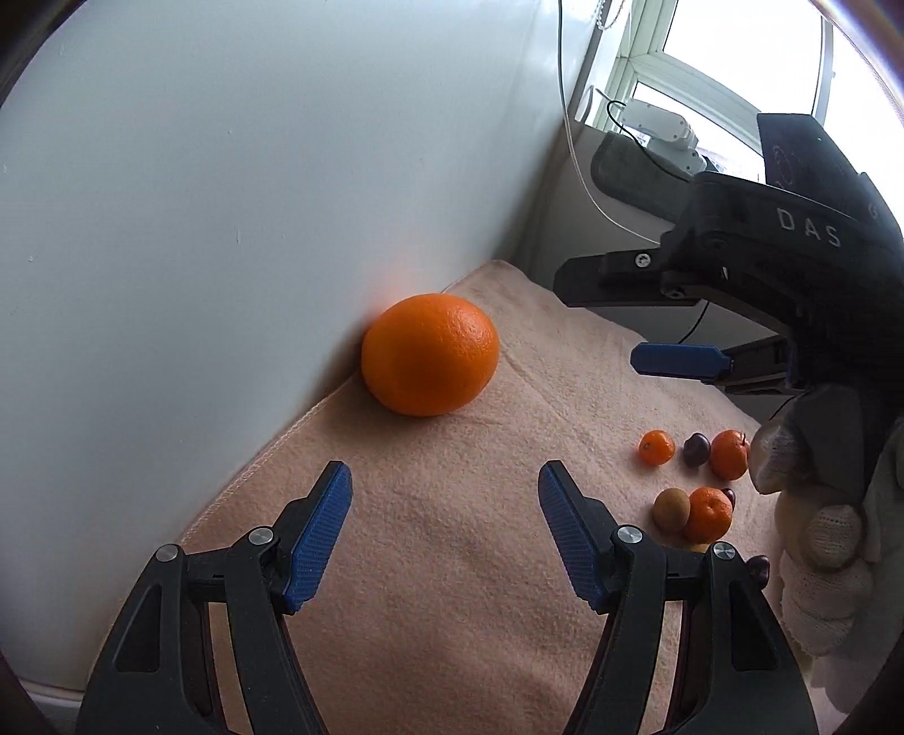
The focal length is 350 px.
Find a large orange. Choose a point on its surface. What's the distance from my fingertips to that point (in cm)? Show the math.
Where the fingertips would meet: pixel (444, 466), depth ≈ 13.1 cm
Large orange: pixel (431, 350), depth ≈ 15.1 cm
Forward = object depth - fingertip depth = 15.1 - 13.1 = 2.0 cm
Right of the fingertips ≈ -0.6 cm
Down from the fingertips ≈ -4.6 cm
Total distance = √(forward² + right² + down²) = √(2.0² + (-0.6)² + (-4.6)²) = 5.1 cm
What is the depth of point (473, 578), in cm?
11.9
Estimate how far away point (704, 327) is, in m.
0.378
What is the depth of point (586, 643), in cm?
10.2
